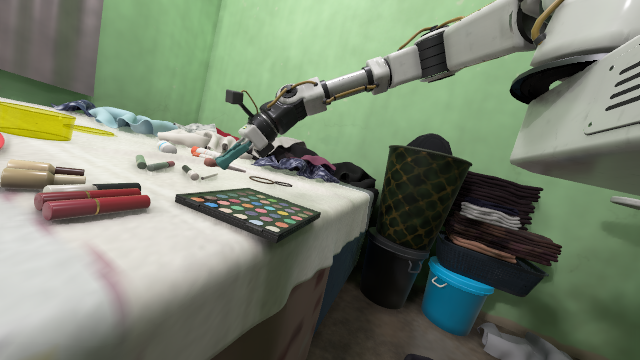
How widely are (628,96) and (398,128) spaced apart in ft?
5.027

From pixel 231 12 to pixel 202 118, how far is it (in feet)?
3.279

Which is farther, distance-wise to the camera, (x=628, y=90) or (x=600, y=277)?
(x=600, y=277)

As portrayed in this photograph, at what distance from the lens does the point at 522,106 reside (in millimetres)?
1353

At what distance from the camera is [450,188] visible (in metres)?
1.145

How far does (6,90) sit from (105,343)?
192.2 centimetres

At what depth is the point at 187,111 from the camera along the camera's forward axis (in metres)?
2.132

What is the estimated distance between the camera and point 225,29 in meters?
2.124

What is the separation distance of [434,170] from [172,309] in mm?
1164

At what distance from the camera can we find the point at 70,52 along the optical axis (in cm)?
131.8

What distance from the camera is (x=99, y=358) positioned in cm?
13.7

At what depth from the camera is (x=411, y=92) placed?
5.137ft

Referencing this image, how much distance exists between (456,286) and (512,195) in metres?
0.610

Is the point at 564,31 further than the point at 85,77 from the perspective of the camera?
No

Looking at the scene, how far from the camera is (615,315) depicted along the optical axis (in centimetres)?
122.0

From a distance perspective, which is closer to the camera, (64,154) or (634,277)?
(64,154)

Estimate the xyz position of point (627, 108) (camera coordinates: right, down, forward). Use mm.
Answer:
(185, -43, 138)

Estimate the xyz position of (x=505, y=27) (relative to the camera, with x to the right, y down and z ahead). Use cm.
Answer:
(24.6, -20.2, 30.4)

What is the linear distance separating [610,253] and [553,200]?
0.363m

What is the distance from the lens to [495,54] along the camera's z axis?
0.333 metres

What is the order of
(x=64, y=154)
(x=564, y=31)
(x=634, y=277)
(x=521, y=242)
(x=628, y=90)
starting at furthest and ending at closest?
(x=634, y=277), (x=521, y=242), (x=64, y=154), (x=564, y=31), (x=628, y=90)

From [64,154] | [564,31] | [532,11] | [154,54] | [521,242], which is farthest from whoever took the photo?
[154,54]

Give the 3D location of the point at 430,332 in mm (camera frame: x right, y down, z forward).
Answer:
(559, 772, 1163)
